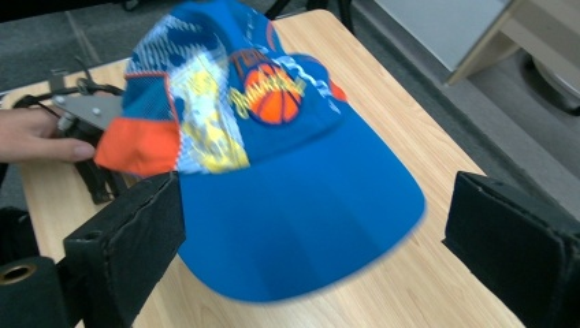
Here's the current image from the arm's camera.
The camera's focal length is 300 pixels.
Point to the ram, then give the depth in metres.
not visible

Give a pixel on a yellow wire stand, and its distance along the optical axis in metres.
not found

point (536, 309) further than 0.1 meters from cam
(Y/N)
N

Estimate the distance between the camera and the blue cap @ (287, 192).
roughly 0.146 meters

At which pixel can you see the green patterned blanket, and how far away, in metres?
not in frame

